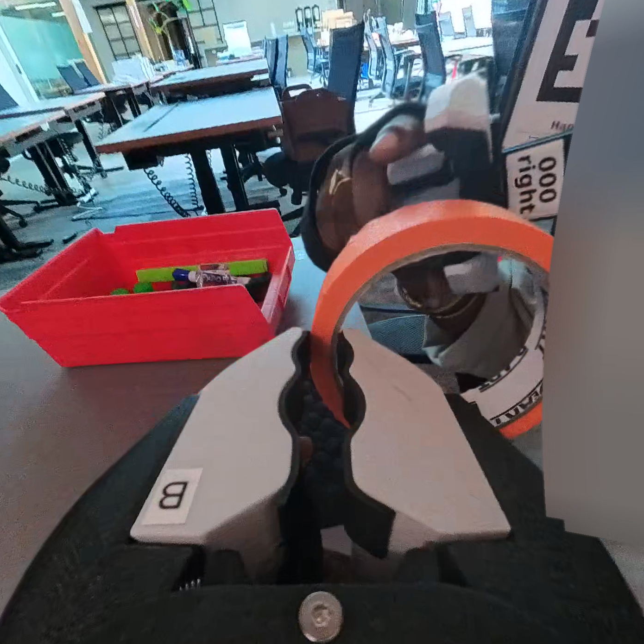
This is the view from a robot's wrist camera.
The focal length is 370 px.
(1) Would you say point (503, 495) or point (203, 310) is farther from the camera?
Solution: point (203, 310)
(2) 90 cm — is point (312, 122) closer than that to the camera? Reply YES or NO.
Solution: NO
(3) Point (400, 428) or point (96, 129): which one is farther away from the camera?
Solution: point (96, 129)
(4) Figure out whether point (573, 620) or point (146, 358) is nearer the camera.
Solution: point (573, 620)
(5) How far do you reckon point (312, 122) is from point (503, 495), in centimetres? Digits only.
Solution: 210.7
